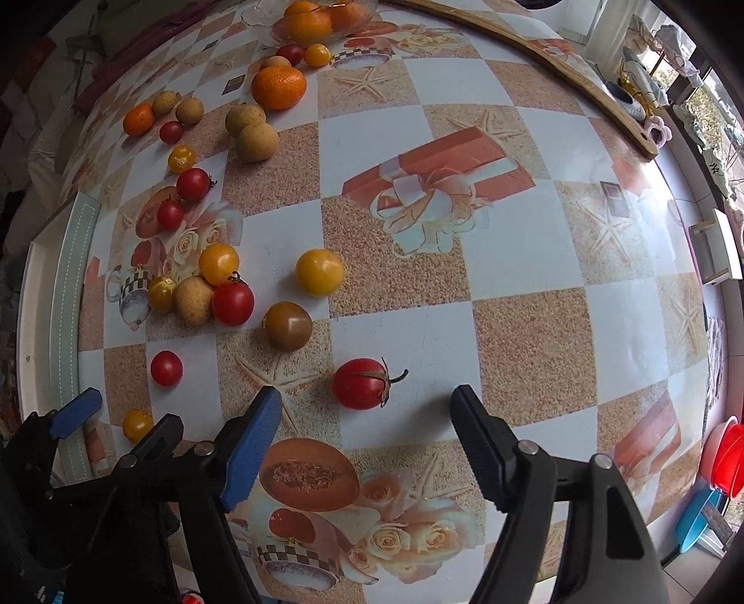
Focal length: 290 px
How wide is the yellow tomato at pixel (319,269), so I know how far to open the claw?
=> 21 mm
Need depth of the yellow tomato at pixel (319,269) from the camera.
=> 119 mm
